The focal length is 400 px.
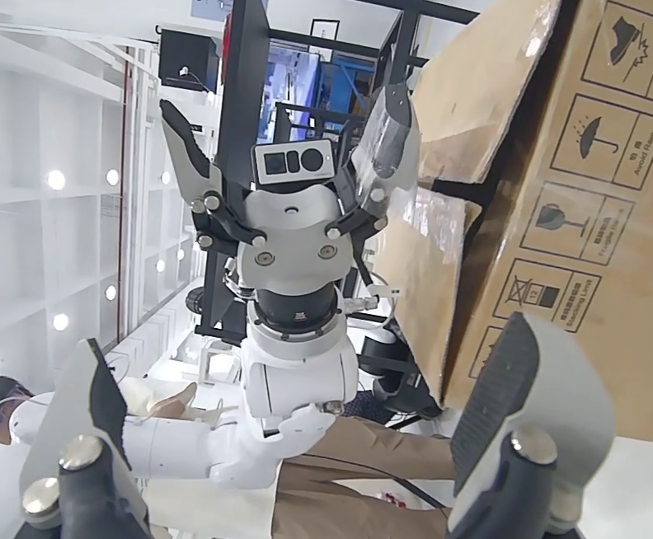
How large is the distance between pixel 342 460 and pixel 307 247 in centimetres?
93.4

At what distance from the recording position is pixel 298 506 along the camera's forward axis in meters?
0.94

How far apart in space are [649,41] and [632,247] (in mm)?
97

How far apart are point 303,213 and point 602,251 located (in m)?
0.17

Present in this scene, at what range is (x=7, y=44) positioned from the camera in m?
4.16

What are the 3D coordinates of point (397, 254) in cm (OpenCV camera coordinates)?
(6.8, -1.1, 39.1)

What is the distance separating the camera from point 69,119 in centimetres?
510.1

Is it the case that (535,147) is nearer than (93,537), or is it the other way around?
(93,537)

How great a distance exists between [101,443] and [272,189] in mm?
257

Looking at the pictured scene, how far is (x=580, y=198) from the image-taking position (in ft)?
0.65

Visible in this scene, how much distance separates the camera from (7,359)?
4.37m

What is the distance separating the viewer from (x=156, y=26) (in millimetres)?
3800

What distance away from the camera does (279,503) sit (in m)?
0.93

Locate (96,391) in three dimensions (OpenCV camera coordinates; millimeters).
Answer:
(-56, 30, 93)

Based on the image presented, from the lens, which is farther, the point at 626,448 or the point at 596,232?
the point at 626,448

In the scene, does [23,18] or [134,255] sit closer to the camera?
[23,18]

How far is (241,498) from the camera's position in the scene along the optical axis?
3.008ft
